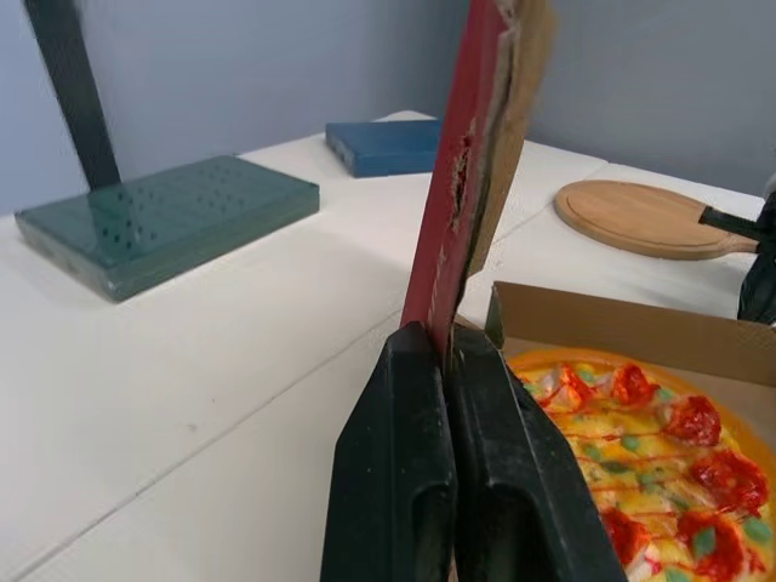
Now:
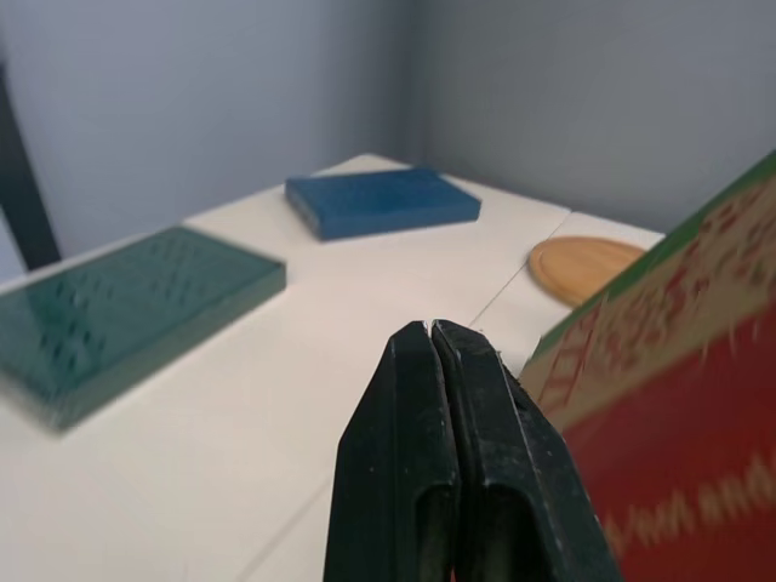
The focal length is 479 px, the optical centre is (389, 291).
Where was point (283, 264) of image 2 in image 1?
[316, 187]
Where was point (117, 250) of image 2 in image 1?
[169, 170]
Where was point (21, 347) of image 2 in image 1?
[86, 234]
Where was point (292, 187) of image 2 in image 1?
[331, 132]
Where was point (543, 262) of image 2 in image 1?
[570, 199]
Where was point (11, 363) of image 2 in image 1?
[78, 244]
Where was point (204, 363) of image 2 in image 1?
[240, 261]
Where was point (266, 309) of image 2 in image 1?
[299, 225]
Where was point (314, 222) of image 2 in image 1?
[349, 160]
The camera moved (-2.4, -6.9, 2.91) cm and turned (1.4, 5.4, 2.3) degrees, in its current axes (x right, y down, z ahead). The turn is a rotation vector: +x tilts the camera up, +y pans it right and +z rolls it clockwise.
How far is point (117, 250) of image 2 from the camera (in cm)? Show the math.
In image 1: (169, 170)
Lens distortion: small
Corrected for the turn = (169, 170) rotated by (-1.4, -5.4, -2.3) degrees = (108, 187)
Disparity in y = 187 − 250 = -63 px
Pixels from centre = 187 − 291 = -104 px
Depth = (focal length × move down − pixels from centre × move ahead) / disparity = (479 × (-6.9) − (-104) × 2.91) / (-63) = (-3305.1 − (-302.64)) / (-63) = -3002.46 / (-63) = 47.7 cm
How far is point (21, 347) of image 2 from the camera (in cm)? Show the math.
In image 1: (86, 234)
Lens distortion: small
Corrected for the turn = (86, 234) rotated by (-1.4, -5.4, -2.3) degrees = (17, 256)
Disparity in y = 256 − 347 = -91 px
Pixels from centre = 256 − 291 = -35 px
Depth = (focal length × move down − pixels from centre × move ahead) / disparity = (479 × (-6.9) − (-35) × 2.91) / (-91) = (-3305.1 − (-101.85)) / (-91) = -3203.25 / (-91) = 35.2 cm
